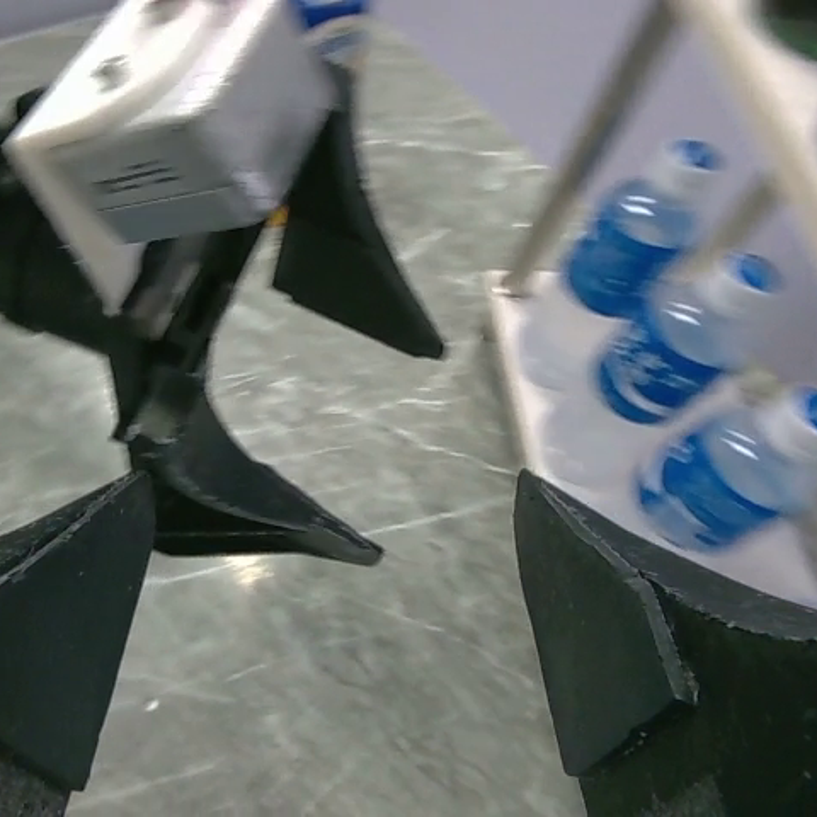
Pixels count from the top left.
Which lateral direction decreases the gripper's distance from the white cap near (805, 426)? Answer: Right
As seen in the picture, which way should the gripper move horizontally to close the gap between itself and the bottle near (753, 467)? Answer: Right
